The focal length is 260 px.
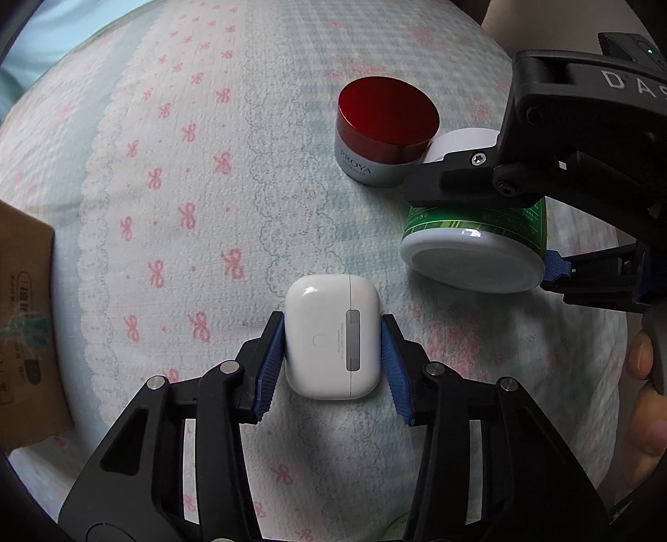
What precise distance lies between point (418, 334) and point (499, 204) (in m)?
0.07

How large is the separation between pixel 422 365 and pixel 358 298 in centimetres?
4.0

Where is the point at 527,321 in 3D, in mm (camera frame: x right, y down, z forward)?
(117, 40, 118)

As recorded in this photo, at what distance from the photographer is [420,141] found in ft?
0.32

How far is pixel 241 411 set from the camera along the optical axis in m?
0.06

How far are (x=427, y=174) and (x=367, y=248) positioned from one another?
0.166 ft

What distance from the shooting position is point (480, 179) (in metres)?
0.06

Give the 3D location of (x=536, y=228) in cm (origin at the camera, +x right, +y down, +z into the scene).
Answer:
(6.6, -0.9, 6.4)

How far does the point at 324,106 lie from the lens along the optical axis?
140 millimetres

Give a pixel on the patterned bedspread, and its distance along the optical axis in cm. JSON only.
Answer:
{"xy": [187, 166], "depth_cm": 12.4}

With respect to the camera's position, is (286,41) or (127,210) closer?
(127,210)

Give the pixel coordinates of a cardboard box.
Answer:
(25, 333)

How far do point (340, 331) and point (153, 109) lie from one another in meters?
0.20

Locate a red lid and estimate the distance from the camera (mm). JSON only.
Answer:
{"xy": [385, 129], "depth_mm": 97}

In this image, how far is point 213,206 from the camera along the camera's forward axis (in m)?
0.12

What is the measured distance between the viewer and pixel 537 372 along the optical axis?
110 millimetres

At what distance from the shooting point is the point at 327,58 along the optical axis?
5.98 inches

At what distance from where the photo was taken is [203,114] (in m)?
0.13

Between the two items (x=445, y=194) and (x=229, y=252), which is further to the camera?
(x=229, y=252)

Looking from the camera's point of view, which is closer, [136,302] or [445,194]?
[445,194]
